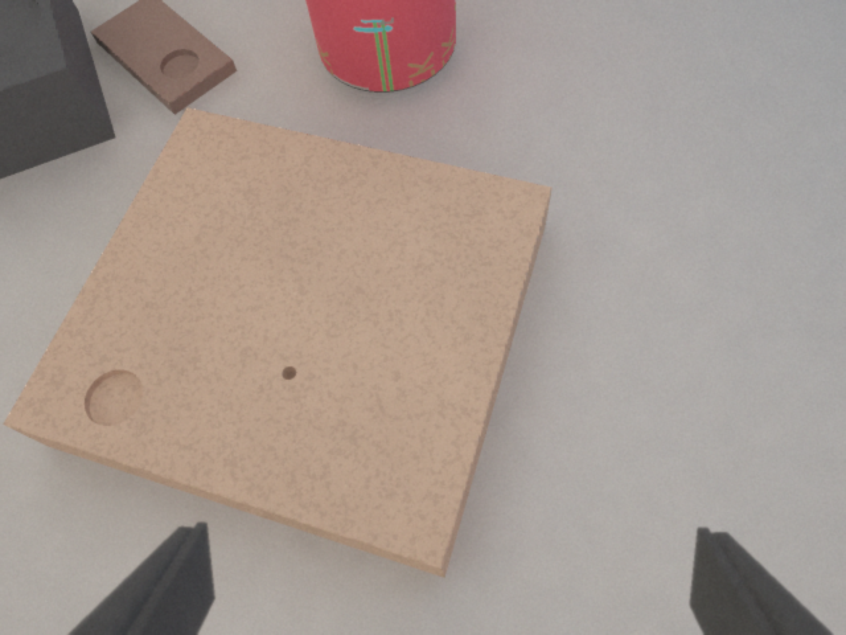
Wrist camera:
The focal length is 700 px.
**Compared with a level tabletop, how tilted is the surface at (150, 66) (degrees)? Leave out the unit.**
0

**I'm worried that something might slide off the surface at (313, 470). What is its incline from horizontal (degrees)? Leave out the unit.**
0

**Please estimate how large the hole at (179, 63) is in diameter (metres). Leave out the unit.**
0.02

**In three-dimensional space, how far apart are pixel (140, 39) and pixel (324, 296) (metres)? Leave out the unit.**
0.21

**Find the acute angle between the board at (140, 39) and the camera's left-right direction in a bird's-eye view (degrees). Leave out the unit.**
46

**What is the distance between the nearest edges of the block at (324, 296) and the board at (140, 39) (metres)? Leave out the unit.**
0.03

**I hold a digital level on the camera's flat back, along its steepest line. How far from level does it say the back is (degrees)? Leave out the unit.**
26

